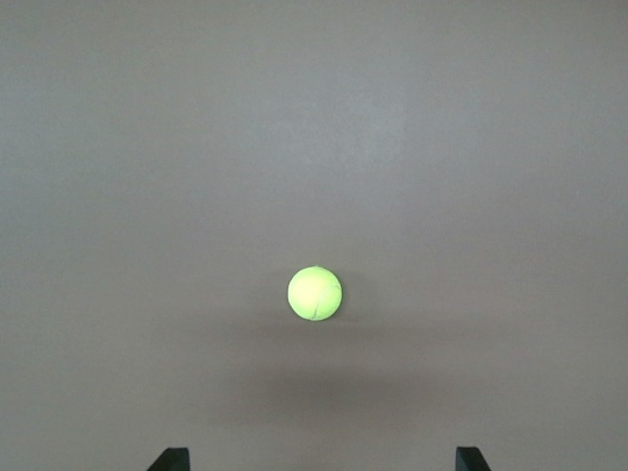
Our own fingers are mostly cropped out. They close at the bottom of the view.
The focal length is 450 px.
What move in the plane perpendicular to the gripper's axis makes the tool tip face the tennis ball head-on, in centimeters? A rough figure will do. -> left by 3 centimetres, up by 2 centimetres
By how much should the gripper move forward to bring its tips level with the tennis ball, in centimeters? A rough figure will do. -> 37 centimetres
